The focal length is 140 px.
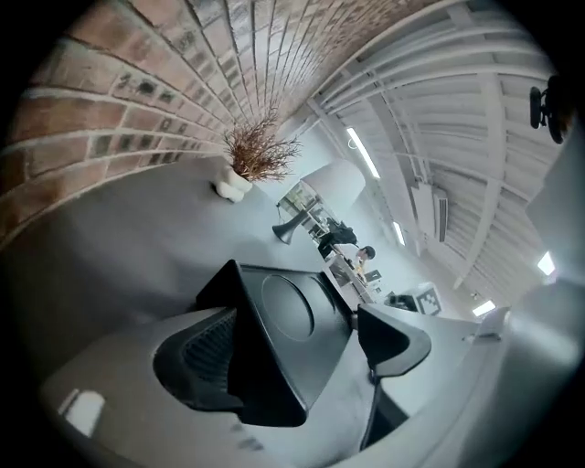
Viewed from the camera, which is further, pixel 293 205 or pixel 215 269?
pixel 293 205

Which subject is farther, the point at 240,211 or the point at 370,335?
the point at 240,211

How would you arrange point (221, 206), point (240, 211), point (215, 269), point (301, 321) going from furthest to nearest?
point (240, 211)
point (221, 206)
point (215, 269)
point (301, 321)

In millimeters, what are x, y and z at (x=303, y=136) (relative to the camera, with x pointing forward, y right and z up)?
(2952, 200, 2415)

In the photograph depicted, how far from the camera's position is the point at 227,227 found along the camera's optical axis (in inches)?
11.55

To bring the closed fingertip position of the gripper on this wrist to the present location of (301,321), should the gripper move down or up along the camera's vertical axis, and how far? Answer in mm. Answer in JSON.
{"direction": "down", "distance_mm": 41}

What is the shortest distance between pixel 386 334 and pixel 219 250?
25.3 cm

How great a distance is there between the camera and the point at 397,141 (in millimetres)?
1728

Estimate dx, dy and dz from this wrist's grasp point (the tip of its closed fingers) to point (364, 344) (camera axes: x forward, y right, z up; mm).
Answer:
(-23, 47, -34)

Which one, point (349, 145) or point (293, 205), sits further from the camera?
point (293, 205)

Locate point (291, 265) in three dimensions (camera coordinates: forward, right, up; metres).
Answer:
(0.420, -0.014, -0.094)

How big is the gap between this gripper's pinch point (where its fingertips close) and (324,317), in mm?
98

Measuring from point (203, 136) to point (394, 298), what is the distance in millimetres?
920

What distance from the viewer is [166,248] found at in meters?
0.14

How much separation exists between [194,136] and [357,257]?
6.820ft

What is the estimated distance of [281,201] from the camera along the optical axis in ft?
13.28

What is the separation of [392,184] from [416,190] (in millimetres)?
765

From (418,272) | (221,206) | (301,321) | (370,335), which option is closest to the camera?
(370,335)

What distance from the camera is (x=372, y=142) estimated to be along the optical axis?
231.8 cm

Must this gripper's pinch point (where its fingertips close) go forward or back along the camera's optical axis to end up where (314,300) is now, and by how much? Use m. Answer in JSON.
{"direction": "forward", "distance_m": 0.086}

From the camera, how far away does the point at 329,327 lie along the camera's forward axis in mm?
167

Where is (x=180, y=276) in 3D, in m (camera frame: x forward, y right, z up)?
(0.137, -0.142, -0.051)

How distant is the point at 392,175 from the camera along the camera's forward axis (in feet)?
8.30

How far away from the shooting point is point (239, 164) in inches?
12.92

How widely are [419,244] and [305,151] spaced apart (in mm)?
4164

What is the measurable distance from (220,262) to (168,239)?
88 mm

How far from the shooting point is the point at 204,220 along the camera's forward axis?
243 millimetres
